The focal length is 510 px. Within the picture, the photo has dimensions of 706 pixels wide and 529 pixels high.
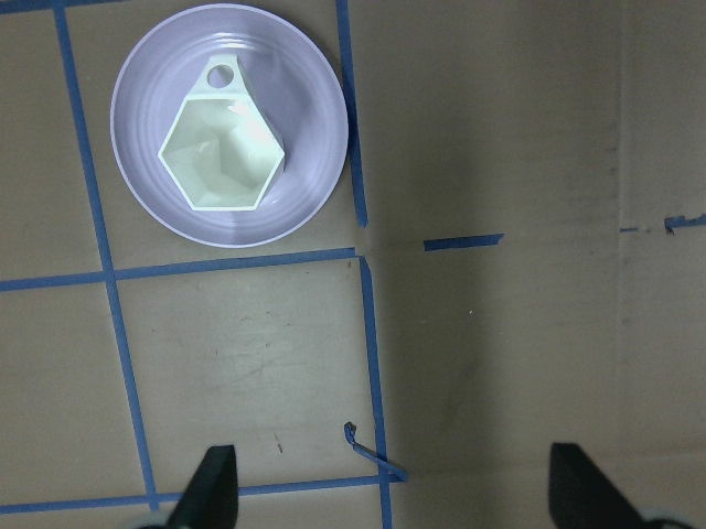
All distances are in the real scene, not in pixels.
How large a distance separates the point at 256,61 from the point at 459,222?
8.94 inches

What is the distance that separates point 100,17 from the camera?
431 millimetres

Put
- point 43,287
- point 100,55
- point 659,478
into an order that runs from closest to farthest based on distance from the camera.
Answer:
point 100,55
point 43,287
point 659,478

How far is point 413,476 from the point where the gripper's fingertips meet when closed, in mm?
400

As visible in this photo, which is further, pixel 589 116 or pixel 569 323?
pixel 569 323

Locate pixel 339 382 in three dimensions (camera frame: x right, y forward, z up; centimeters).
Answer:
(-1.8, 50.2, -11.8)

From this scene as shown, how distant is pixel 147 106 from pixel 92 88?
0.178ft

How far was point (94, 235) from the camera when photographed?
0.471 metres

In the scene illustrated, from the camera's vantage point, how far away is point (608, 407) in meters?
0.509

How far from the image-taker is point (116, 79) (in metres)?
0.419

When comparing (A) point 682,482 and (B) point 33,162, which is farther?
(A) point 682,482

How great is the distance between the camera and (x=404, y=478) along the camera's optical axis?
1.721 feet

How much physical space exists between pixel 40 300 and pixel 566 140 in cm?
50.9

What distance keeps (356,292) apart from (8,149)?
0.339 m

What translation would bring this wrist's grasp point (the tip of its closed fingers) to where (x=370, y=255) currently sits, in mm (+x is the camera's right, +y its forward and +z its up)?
(0, 315, 66)

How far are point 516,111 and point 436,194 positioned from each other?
0.328ft

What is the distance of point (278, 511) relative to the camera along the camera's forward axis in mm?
533

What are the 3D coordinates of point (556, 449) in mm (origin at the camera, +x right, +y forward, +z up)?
(55, 142, -52)

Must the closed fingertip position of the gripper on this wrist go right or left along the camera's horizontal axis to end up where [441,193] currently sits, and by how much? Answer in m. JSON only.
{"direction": "right", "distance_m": 0.064}

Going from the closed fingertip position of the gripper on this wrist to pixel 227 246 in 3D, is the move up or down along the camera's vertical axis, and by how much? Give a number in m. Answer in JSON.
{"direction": "up", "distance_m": 0.074}

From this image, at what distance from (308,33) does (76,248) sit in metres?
0.287

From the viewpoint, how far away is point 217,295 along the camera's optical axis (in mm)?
483

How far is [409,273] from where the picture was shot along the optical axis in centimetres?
47.9

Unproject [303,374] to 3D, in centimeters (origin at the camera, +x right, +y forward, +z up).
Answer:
(-5.3, 50.0, -10.8)

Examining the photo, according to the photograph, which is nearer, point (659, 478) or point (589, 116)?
point (589, 116)

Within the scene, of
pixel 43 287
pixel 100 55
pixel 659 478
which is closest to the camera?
pixel 100 55

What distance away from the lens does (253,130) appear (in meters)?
0.446
